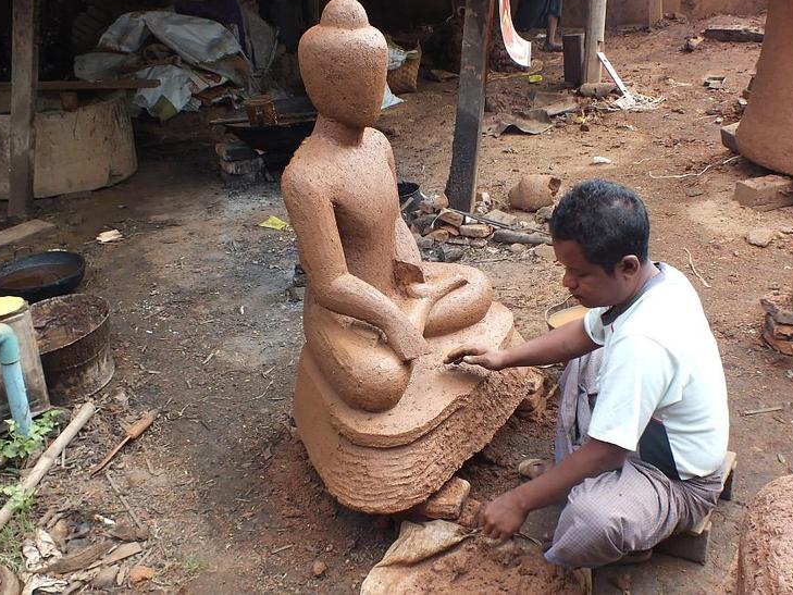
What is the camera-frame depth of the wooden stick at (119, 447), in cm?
341.2
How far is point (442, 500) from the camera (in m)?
2.627
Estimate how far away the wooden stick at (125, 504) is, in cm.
298.8
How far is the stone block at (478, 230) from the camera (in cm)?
529.7
